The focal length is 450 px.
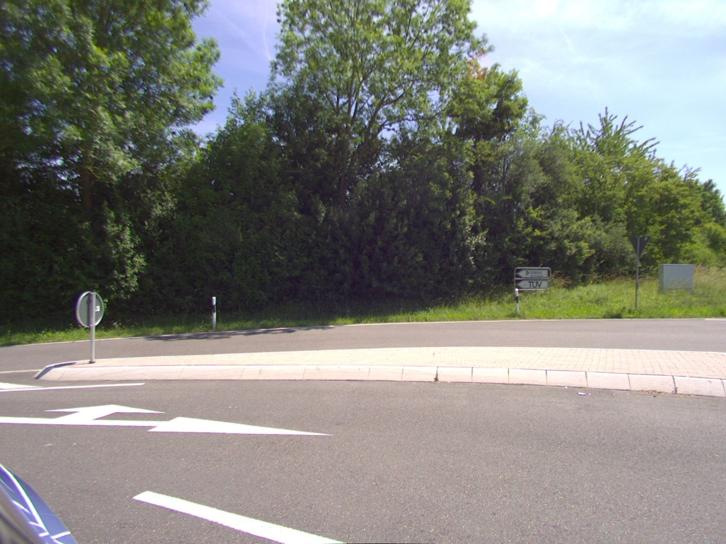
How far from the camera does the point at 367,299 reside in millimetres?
18927

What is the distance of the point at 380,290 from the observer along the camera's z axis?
18.4 m

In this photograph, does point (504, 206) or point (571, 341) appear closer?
point (571, 341)

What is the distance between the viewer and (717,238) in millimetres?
51245

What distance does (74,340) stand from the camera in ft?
43.0

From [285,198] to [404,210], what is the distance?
4683 mm

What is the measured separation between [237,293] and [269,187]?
13.9 feet

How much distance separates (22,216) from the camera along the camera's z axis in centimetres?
1577

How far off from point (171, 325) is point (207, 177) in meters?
5.71

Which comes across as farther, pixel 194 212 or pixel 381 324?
pixel 194 212

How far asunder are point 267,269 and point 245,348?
7050 mm

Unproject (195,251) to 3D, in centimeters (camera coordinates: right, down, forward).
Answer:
(-633, -77, 1744)

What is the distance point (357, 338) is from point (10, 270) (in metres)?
11.9

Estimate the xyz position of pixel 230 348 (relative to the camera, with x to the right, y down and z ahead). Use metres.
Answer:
(-3.05, 1.73, 10.65)

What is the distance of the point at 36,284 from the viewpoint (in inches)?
618

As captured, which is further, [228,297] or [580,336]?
[228,297]

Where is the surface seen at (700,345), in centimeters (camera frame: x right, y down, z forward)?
(688, 147, 894)

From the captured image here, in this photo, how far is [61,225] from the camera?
1599 centimetres

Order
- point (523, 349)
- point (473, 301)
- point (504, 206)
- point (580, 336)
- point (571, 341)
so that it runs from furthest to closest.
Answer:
point (504, 206) → point (473, 301) → point (580, 336) → point (571, 341) → point (523, 349)

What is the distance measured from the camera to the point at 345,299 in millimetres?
18622

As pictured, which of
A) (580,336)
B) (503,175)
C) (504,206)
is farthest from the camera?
(503,175)

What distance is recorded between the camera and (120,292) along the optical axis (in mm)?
15860

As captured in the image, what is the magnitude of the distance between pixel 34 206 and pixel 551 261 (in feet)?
68.4
